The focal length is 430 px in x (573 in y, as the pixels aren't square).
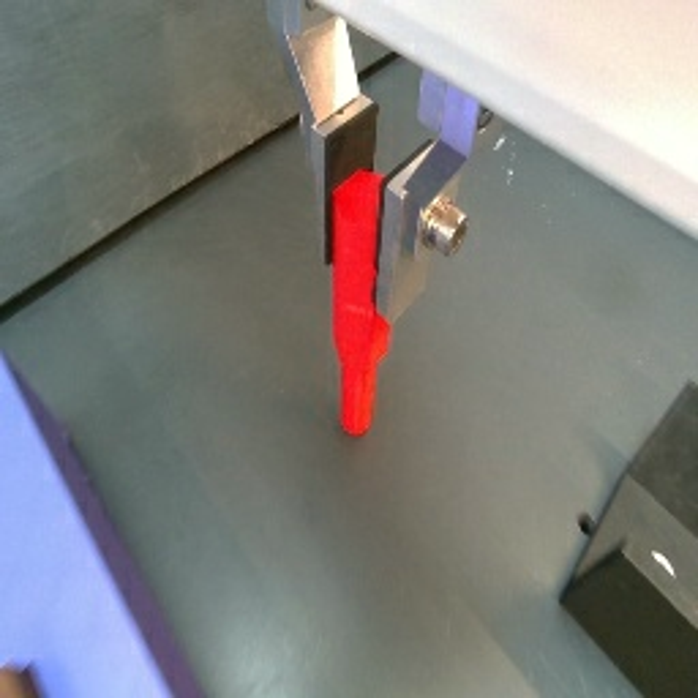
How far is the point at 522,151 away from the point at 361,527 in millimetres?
249

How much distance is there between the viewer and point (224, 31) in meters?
0.289

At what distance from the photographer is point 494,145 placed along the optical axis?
320mm

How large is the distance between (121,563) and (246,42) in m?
0.263

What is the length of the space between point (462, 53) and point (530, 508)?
0.164 m

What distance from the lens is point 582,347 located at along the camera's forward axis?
0.770 ft

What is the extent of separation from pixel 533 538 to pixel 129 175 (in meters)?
0.269

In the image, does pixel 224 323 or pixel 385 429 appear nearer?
pixel 385 429

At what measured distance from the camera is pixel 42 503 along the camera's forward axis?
13.4 centimetres

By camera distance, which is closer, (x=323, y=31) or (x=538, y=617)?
(x=323, y=31)

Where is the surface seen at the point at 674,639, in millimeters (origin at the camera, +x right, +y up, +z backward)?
(106, -69, -135)

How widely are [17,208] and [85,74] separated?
0.229 feet

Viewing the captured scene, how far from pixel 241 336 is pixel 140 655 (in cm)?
13.6

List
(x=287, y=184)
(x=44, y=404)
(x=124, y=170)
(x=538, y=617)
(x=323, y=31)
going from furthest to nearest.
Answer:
(x=287, y=184)
(x=124, y=170)
(x=44, y=404)
(x=538, y=617)
(x=323, y=31)

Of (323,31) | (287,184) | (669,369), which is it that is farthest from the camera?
(287,184)

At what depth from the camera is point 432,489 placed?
0.643 ft

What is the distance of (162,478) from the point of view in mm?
196

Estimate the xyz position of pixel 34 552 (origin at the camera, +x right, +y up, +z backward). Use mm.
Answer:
(-92, -45, -127)

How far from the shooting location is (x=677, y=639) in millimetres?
134

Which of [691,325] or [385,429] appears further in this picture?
[691,325]

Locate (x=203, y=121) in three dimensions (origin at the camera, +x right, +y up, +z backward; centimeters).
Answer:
(-9.2, 11.6, -28.4)

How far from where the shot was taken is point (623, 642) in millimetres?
154

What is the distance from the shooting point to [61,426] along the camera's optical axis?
205 mm
